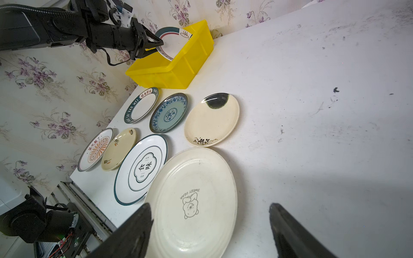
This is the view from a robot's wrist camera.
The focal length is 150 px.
am i left of the big cream plate at (194, 178)
True or false?
=> false
From the fingertips, how far forward (along the gripper axis) is the big cream plate at (194, 178)? Reply in plain English.
=> Moving straight along its axis, the tool tip reaches the level of the big cream plate at (194, 178) after 0.164 m.
